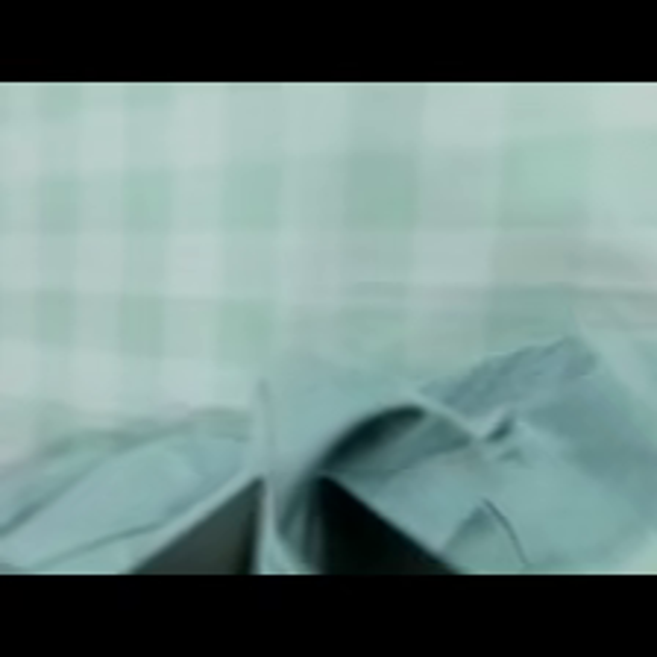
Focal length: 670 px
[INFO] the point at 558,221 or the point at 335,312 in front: The point at 558,221.
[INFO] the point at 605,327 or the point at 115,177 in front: The point at 605,327.
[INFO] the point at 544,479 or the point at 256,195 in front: The point at 544,479.
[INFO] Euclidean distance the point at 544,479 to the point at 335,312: 135 millimetres.
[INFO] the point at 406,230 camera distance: 345 millimetres.
